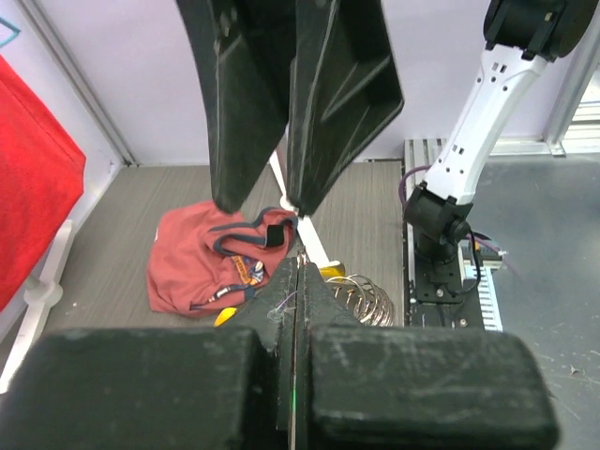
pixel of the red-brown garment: (202, 262)
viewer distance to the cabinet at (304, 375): not in the image
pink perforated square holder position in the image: pink perforated square holder not visible
